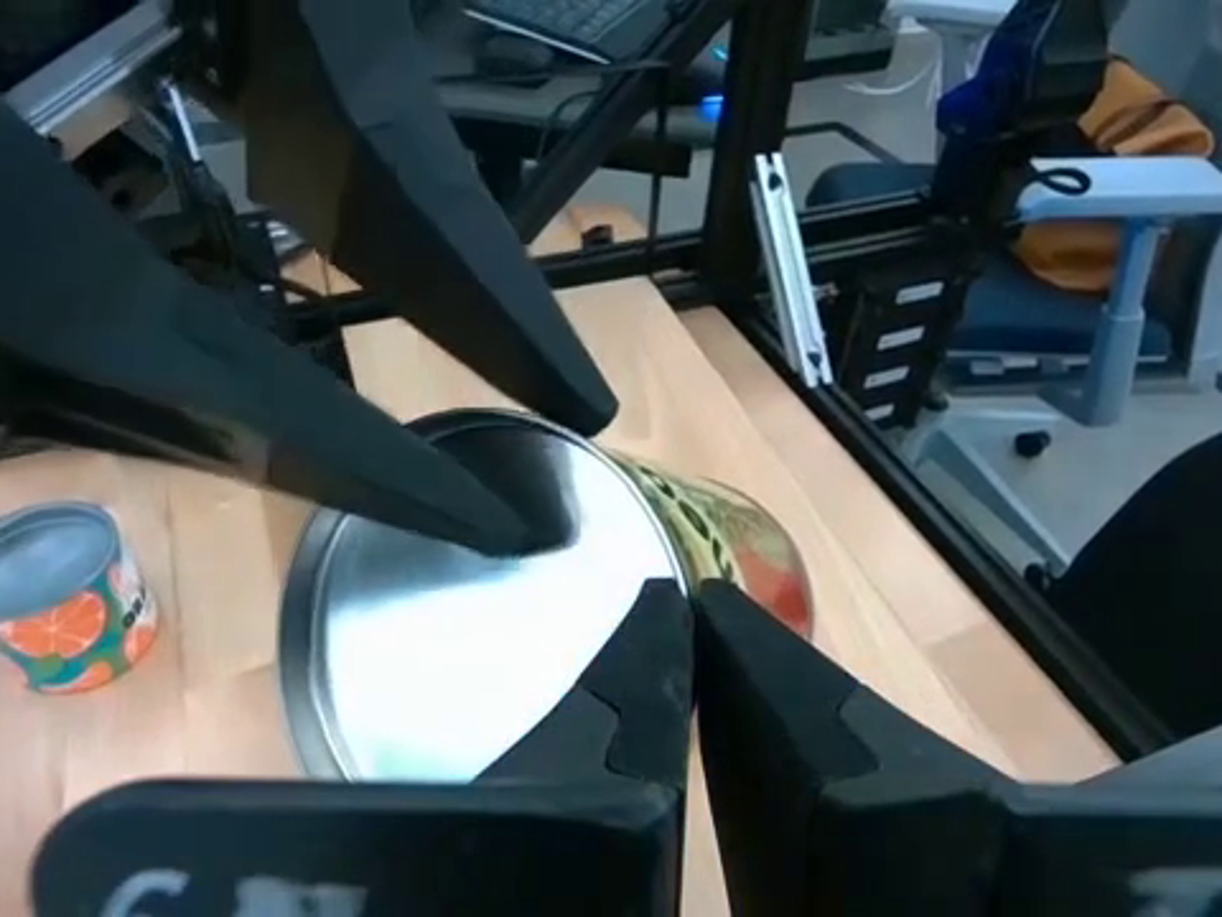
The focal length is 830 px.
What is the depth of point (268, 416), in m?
0.097
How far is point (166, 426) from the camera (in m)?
0.101
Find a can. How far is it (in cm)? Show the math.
Position in the image: (44, 576)
Endpoints: (7, 514), (98, 685)
Apparent size = √((98 - 7)² + (685 - 514)²) = 194 px
True size ≈ 8.4 cm
Depth = focal length × true size / apparent size = 830 × 8.4 / 194 = 35.9 cm
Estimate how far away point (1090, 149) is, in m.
1.126
